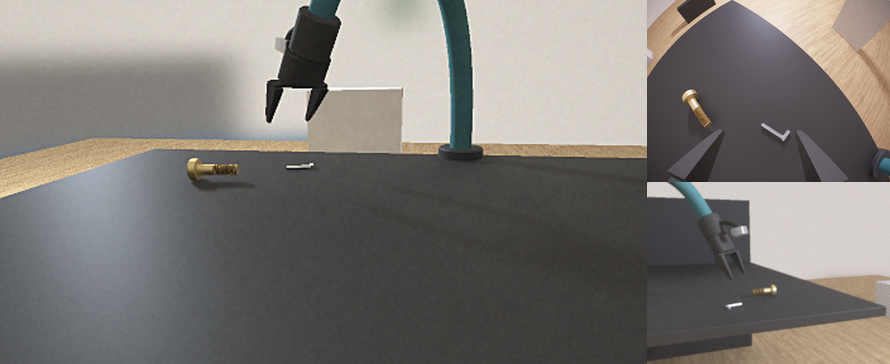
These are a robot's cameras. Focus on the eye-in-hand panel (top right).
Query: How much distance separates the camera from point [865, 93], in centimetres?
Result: The depth is 93.9 cm.
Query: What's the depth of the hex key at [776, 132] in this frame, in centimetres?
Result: That's 19.4 cm.
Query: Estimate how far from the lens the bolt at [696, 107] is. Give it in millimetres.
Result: The bolt at [696, 107] sits about 192 mm away.
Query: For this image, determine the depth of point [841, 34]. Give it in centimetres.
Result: 109.0 cm or so.
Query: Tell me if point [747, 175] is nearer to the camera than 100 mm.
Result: Nope.
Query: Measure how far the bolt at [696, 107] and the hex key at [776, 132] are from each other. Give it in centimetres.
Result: Approximately 16.7 cm.
